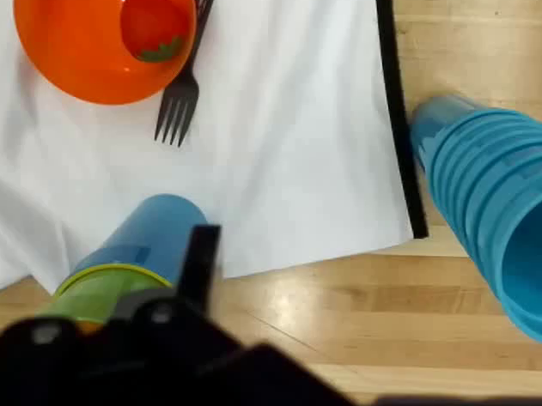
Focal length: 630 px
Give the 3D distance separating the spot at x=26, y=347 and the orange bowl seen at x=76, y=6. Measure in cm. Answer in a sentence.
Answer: The segment joining the spot at x=26, y=347 and the orange bowl seen at x=76, y=6 has a length of 38.6 cm.
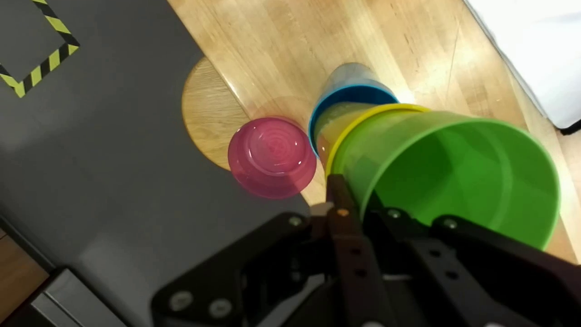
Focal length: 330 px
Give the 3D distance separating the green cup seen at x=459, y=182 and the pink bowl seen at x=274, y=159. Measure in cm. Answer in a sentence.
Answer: The segment joining the green cup seen at x=459, y=182 and the pink bowl seen at x=274, y=159 has a length of 31.1 cm.
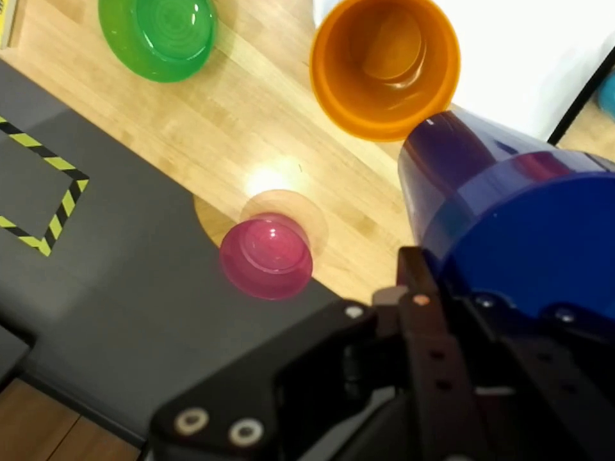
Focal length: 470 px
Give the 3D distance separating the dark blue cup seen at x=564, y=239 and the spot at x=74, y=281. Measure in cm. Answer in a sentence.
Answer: The segment joining the dark blue cup seen at x=564, y=239 and the spot at x=74, y=281 has a length of 225.6 cm.
